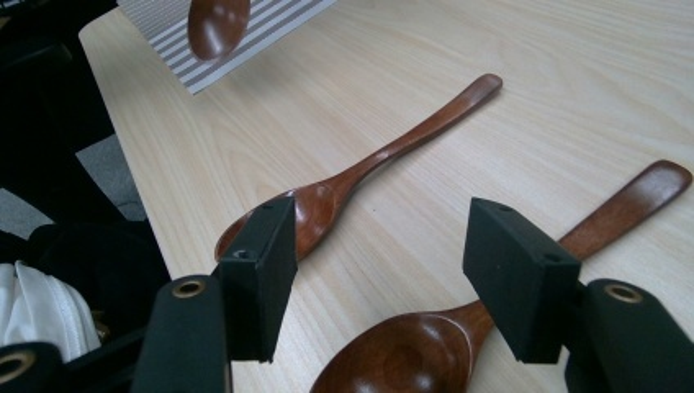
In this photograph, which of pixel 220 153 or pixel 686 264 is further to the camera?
pixel 220 153

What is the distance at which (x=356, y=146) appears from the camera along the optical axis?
0.215 m

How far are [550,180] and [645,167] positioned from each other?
3.8 cm

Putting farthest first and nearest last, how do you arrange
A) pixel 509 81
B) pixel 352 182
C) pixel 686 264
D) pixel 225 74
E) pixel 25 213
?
pixel 25 213
pixel 225 74
pixel 509 81
pixel 352 182
pixel 686 264

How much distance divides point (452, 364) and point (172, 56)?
1.197 ft

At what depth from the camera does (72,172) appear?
1.424ft

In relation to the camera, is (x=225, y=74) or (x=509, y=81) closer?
(x=509, y=81)

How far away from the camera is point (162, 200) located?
0.767ft

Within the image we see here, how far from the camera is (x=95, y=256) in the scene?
314 mm

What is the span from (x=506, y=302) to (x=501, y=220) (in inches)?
0.75

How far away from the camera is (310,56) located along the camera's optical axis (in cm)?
28.5

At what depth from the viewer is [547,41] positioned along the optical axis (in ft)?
0.731

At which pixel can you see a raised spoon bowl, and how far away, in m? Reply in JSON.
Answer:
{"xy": [218, 27], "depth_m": 0.246}

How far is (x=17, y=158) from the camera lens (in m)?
0.388

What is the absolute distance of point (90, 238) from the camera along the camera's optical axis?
331 mm

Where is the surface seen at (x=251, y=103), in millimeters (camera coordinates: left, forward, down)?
(72, 269, -70)

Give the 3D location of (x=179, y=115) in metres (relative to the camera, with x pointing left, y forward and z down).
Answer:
(0.136, 0.287, -0.066)

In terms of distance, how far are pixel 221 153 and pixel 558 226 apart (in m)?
0.205
